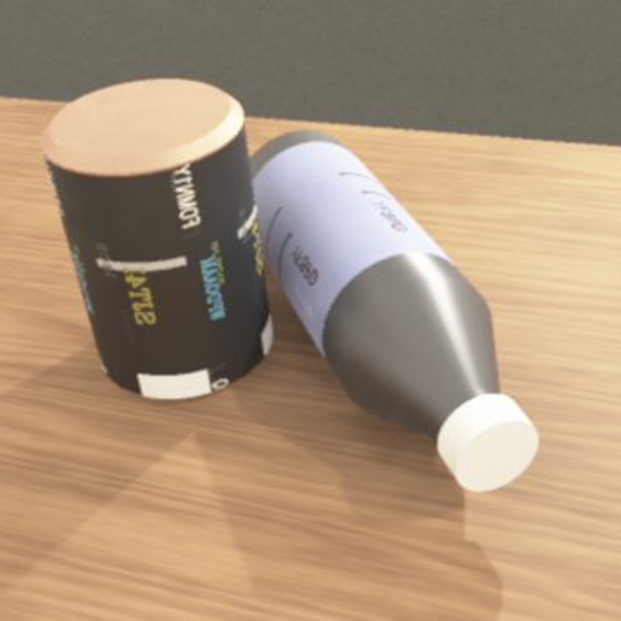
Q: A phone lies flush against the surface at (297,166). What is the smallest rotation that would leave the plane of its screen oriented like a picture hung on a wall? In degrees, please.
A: 74
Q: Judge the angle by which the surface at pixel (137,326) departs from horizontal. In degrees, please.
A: 90
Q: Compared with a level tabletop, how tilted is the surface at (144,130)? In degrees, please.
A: 0
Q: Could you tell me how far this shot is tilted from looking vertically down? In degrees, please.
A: 54
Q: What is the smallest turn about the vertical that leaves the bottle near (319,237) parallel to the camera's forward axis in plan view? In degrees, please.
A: 16
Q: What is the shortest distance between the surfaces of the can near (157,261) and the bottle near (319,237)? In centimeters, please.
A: 0.5
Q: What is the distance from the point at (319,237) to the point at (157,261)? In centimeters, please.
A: 6.7
